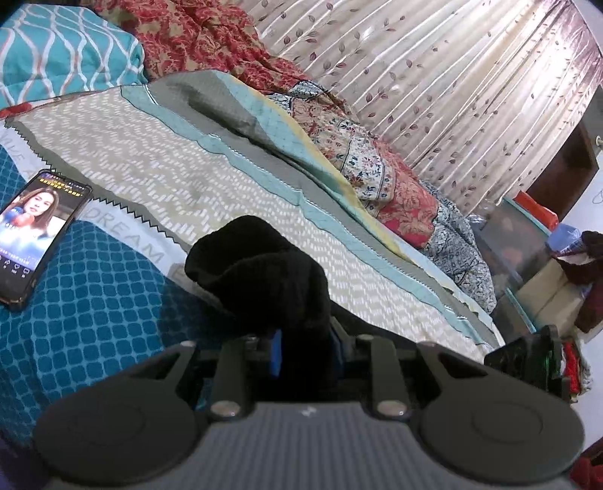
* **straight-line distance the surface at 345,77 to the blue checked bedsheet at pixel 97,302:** 137.6 cm.
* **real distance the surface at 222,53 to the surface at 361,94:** 75.4 cm.
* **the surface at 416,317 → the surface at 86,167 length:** 59.7 cm.
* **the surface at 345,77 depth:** 113.6 cm.
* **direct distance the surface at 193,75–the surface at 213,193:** 47.2 cm.
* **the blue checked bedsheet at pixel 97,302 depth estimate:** 15.1 cm.
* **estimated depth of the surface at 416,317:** 53.0 cm.
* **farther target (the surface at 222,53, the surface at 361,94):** The surface at 361,94.
